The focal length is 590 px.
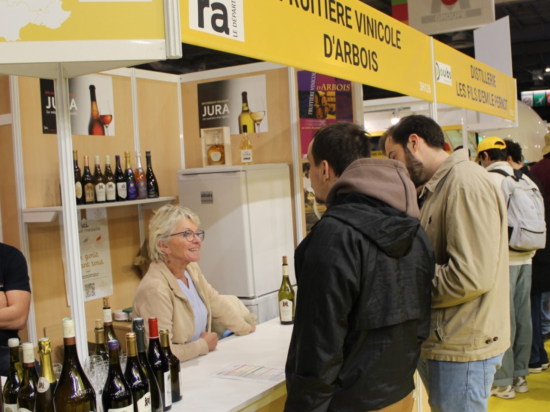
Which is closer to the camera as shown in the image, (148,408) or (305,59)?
(148,408)

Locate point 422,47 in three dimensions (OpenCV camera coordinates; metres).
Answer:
(0.92, -1.00, 3.64)

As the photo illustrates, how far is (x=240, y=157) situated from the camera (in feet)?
14.1

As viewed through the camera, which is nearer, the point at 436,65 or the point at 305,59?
the point at 305,59

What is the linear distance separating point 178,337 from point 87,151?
6.57ft

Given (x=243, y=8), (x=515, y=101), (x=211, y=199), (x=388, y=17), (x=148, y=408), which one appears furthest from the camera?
(x=515, y=101)

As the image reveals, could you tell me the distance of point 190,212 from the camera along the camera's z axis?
8.57 feet

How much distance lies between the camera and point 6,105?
11.9 feet

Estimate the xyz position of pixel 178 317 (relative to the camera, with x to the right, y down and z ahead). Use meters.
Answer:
(-0.40, 0.47, 2.46)

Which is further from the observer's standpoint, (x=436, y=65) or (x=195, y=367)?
(x=436, y=65)

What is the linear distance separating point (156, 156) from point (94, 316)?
4.00 ft

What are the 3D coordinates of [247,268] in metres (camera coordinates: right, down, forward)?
(-0.18, 0.40, 3.74)

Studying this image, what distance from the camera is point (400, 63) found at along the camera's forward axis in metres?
3.31

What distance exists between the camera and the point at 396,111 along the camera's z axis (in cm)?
736

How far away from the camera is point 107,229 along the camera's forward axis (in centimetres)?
408

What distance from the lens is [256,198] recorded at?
12.5 feet

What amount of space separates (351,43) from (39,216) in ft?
6.80

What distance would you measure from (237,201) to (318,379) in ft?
7.45

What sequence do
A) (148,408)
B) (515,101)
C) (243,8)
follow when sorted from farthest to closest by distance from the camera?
1. (515,101)
2. (243,8)
3. (148,408)

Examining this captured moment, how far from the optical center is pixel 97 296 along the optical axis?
3.98 meters

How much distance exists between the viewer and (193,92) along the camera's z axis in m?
4.40

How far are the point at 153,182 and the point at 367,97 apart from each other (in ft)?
58.0

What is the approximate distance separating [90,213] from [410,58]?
7.53 ft
